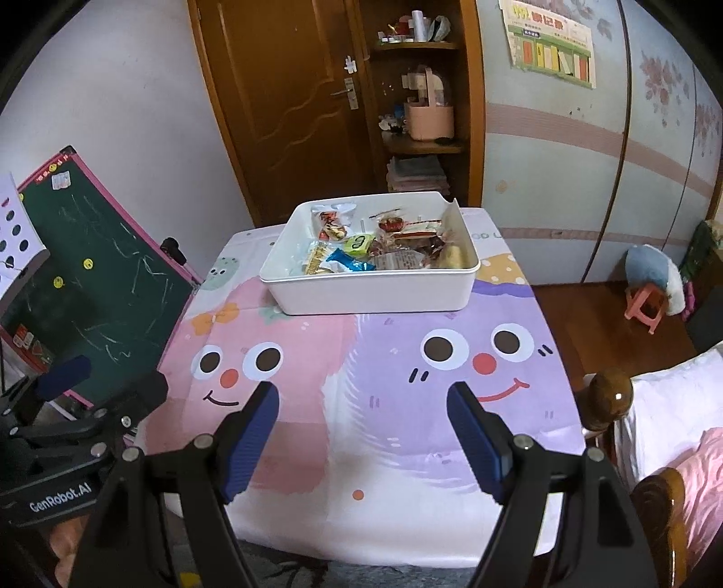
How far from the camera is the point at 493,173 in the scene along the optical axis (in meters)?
0.865

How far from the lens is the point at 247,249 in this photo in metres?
0.621

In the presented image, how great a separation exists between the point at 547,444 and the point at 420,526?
0.175 meters

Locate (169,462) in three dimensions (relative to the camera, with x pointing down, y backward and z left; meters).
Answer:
(0.050, -0.065, 0.065)

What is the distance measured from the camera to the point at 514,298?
0.401m

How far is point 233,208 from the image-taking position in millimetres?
1494

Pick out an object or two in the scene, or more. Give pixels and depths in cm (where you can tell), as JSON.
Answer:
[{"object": "white plastic bin", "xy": [371, 296], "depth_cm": 38.9}, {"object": "cartoon cloth", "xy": [389, 434], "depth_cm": 29.6}, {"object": "pink stool", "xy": [646, 303]}, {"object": "bedpost", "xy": [608, 398]}]

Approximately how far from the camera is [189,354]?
422 millimetres

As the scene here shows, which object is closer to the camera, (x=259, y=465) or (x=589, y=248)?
(x=259, y=465)

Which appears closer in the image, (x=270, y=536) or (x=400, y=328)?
(x=270, y=536)

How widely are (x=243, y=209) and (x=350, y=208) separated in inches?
54.75

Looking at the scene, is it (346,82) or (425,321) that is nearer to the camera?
(425,321)

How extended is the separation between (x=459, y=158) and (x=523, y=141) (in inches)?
10.85

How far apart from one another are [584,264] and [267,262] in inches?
61.17

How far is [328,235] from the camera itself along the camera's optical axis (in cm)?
52.0

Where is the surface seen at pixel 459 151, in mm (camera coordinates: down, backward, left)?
(-602, -870, -367)

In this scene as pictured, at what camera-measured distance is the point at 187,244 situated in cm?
109.4

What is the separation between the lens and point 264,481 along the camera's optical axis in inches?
10.65
